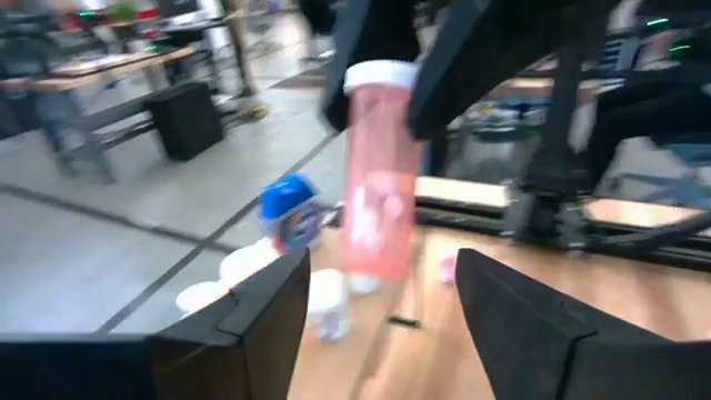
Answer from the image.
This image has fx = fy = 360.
If you set aside whichever of the blue-capped bottle at (288, 209) and the pink medicine bottle at (378, 211) is farther from the camera, is the blue-capped bottle at (288, 209) what remains? Return JSON.
Answer:
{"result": "no"}
Should the gripper head right in the camera's view if it wants to get sideways closer to the blue-capped bottle at (288, 209)? Return JSON.
Answer:
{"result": "no"}
